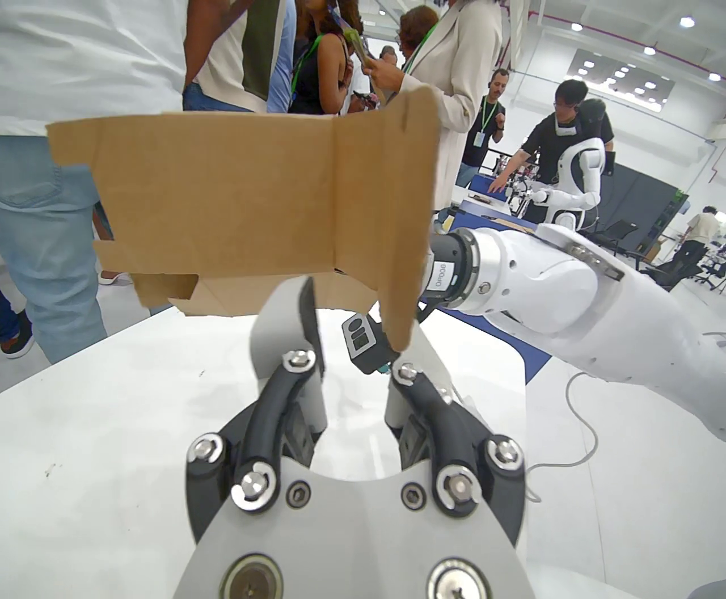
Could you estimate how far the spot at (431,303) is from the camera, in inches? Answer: 10.1
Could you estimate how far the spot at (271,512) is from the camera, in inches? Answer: 2.1
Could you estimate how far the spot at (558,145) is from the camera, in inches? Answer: 71.2
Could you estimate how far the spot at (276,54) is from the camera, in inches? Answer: 36.1
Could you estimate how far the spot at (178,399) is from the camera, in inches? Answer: 13.1
